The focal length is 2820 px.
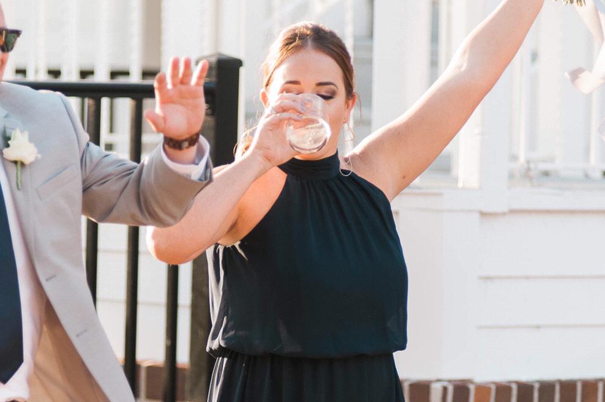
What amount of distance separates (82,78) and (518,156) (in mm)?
5679

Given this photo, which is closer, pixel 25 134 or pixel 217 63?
pixel 25 134

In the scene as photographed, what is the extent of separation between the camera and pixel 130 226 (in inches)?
343

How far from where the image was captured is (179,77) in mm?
5728

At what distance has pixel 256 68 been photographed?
11612mm

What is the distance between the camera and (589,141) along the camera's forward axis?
1214cm

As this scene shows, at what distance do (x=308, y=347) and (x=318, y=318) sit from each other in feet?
0.22

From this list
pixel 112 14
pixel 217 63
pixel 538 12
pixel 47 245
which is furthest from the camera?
pixel 112 14

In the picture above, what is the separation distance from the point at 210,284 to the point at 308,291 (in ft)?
1.68

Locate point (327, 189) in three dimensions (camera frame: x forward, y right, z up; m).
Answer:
(6.53, 0.06, 0.03)

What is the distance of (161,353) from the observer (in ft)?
31.3

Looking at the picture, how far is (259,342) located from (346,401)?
0.80 ft

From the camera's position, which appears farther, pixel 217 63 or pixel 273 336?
pixel 217 63

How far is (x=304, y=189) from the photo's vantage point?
21.2 ft

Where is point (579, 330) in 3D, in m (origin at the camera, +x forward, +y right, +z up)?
(8.95, 0.88, -0.41)

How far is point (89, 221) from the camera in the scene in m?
8.82

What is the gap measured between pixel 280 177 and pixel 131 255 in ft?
8.21

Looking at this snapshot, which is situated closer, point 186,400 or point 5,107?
point 5,107

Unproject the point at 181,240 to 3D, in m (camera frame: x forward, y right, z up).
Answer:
(6.17, -0.26, -0.09)

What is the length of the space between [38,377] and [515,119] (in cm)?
418

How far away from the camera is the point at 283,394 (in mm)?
6344

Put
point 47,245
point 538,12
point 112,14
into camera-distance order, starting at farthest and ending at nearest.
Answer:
1. point 112,14
2. point 538,12
3. point 47,245

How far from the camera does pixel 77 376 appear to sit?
6.34 metres
